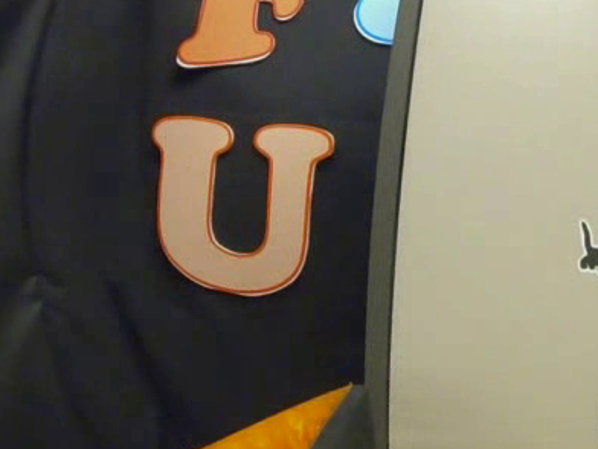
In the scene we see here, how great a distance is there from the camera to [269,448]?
0.392 ft

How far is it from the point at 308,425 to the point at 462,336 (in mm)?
226

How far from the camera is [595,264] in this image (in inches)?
11.56

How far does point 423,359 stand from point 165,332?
673 mm

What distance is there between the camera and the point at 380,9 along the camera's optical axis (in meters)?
0.763

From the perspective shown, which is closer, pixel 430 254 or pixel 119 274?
pixel 430 254

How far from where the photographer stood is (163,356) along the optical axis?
911 millimetres

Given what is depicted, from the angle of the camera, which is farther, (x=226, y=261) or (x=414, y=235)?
(x=226, y=261)

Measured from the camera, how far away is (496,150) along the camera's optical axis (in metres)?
0.309

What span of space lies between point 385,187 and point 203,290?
1.976ft

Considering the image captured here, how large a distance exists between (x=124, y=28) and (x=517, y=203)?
2.763 ft

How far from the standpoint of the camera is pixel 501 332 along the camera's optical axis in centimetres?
31.9

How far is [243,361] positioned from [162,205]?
33.6cm

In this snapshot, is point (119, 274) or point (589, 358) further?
point (119, 274)

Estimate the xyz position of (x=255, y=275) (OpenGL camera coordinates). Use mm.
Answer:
(-77, -98, -829)

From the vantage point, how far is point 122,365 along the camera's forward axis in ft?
2.979

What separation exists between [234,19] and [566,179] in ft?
2.347

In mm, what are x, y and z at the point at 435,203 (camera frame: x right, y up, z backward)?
(93, 16, -324)

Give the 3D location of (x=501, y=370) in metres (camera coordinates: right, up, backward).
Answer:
(0.138, -0.126, -0.322)

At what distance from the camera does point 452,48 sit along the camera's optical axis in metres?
0.314

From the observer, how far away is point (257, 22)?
2.648 ft
